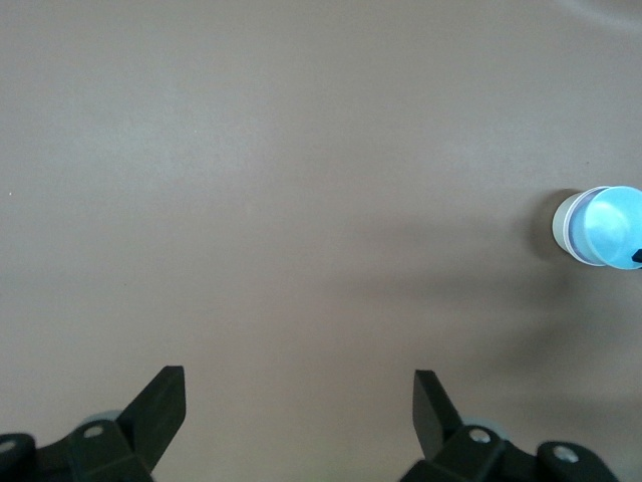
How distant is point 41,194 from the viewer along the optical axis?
0.571 m

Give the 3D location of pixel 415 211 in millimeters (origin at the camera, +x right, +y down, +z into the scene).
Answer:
(142, -53, 604)

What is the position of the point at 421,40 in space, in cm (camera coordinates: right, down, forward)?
(14.5, -30.3, 57.2)

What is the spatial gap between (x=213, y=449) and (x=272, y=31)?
2.164ft

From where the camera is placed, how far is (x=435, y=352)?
0.631 m

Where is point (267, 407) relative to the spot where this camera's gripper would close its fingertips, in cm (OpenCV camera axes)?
(-8.2, 20.2, 46.8)

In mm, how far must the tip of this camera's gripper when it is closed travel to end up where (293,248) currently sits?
443

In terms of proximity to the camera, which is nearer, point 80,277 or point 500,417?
point 80,277

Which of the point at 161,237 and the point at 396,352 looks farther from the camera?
the point at 396,352

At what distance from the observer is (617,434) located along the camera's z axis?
2.189ft

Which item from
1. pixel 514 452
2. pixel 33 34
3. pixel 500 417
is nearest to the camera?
pixel 514 452

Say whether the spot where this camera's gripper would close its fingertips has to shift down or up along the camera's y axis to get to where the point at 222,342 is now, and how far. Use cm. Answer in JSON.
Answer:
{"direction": "down", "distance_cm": 9.2}

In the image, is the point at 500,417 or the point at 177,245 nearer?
the point at 177,245

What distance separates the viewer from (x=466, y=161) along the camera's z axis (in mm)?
599

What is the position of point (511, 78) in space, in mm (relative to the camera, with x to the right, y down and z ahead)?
(284, -253, 586)

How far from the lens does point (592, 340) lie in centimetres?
64.3

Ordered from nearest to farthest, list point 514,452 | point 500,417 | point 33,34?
point 514,452 → point 33,34 → point 500,417

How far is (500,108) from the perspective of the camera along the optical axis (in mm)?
591

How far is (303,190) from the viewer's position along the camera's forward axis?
1.940ft

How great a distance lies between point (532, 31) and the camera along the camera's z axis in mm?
579

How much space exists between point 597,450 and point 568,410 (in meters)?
0.094

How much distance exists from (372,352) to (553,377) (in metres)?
0.310

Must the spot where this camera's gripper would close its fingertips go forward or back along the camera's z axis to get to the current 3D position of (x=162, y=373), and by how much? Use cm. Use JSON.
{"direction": "back", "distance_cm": 2.4}

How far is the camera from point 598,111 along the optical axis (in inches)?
23.61

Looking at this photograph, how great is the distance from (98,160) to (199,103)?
17.0cm

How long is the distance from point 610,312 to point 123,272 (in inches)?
30.97

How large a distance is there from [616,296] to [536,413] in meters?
0.235
